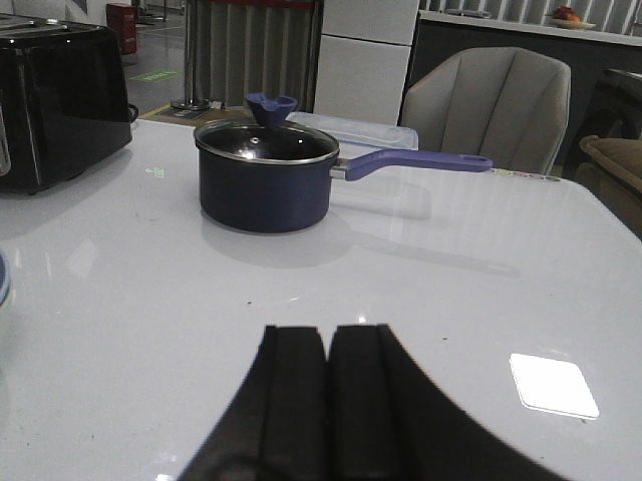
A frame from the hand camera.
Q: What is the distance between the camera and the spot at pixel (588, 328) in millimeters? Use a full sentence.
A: The camera is separated from the spot at pixel (588, 328) by 463 millimetres.
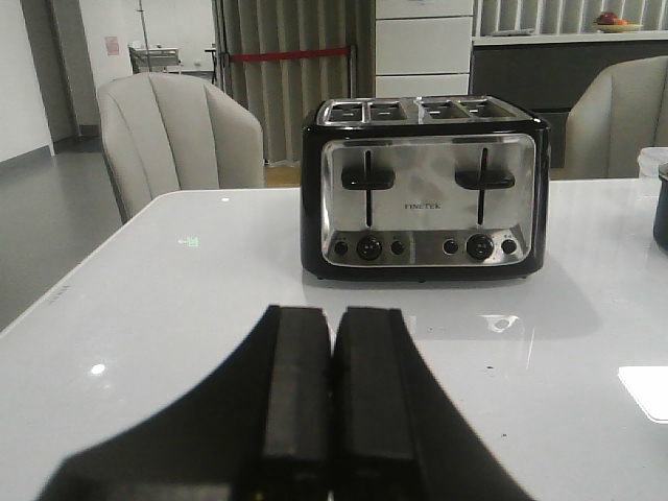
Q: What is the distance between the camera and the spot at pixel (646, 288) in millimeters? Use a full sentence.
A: The camera is separated from the spot at pixel (646, 288) by 539 millimetres.
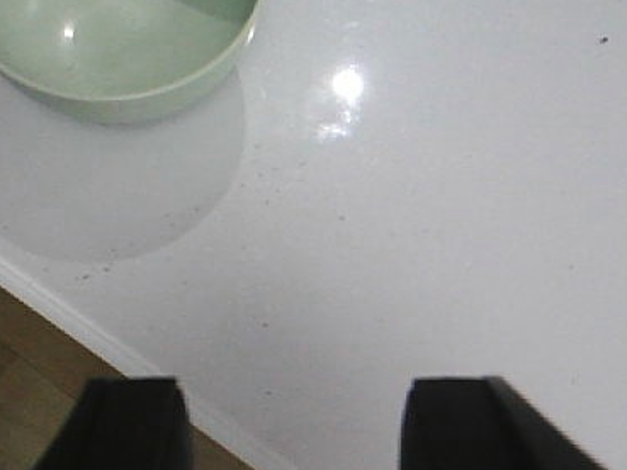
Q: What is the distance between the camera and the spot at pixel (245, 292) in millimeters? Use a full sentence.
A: The camera is separated from the spot at pixel (245, 292) by 363 millimetres.
